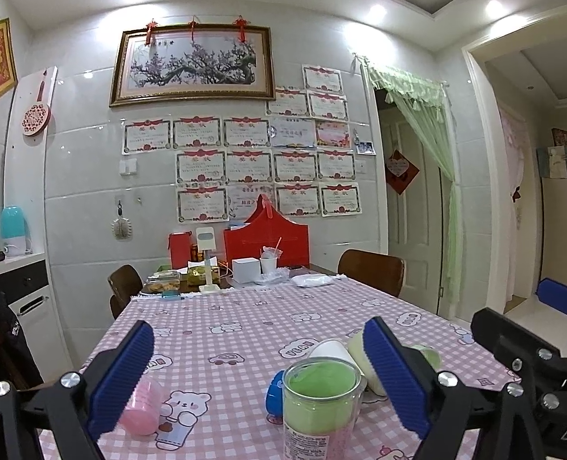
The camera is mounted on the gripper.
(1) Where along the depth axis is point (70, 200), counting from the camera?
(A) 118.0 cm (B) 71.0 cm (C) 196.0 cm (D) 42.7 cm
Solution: (A)
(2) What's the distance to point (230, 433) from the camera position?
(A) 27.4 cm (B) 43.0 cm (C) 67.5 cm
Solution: (A)
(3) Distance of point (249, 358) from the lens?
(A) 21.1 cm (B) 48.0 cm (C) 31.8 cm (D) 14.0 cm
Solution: (B)
